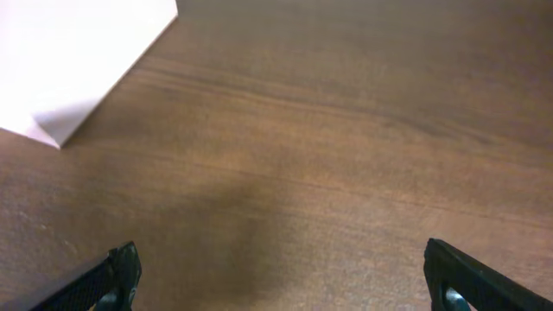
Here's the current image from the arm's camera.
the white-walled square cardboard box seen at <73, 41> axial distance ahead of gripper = 13cm
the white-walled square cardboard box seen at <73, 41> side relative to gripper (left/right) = left
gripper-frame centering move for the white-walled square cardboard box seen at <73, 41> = left 14cm, then up 6cm
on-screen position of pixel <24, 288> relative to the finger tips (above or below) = below
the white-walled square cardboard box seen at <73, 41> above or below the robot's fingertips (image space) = above
